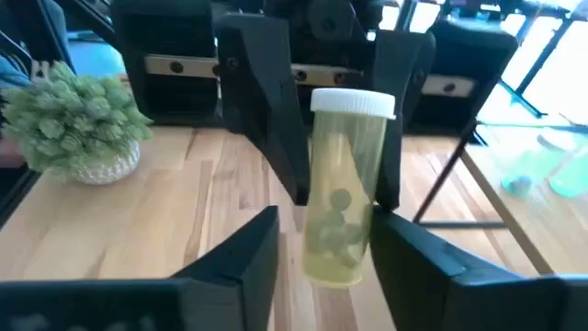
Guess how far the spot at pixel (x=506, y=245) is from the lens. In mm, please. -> approximately 423 mm
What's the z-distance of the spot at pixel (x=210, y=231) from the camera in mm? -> approximately 380 mm
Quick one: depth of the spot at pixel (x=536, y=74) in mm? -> approximately 2782 mm
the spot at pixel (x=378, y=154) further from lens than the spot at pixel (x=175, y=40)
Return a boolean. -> false
